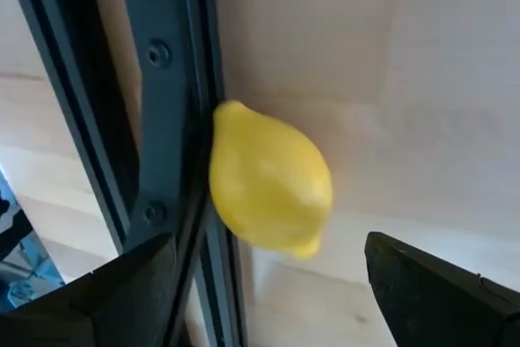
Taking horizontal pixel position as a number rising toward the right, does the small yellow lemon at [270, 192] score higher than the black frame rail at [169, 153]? Yes
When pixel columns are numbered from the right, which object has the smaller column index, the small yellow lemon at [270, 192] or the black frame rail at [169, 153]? The small yellow lemon
